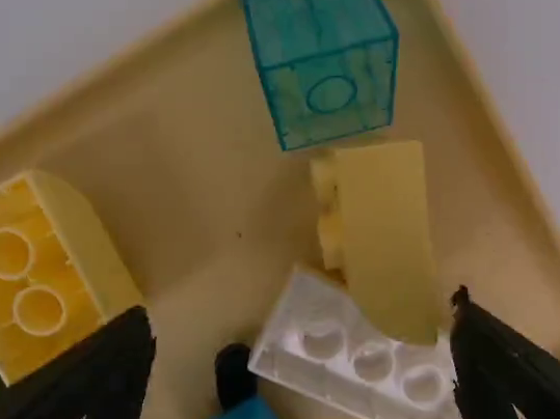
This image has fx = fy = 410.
Q: Direction in the image for moving the white brick at x=323, y=342 to the pale yellow block at x=388, y=227? Answer up or down.
A: up
Q: In this gripper camera view, is the pale yellow block at x=388, y=227 too wide to fit between fingers that open to 4cm? Yes or no?
A: no
Q: State which way the pale yellow block at x=388, y=227 must move sideways for it to be horizontally centred in the photo.
A: left
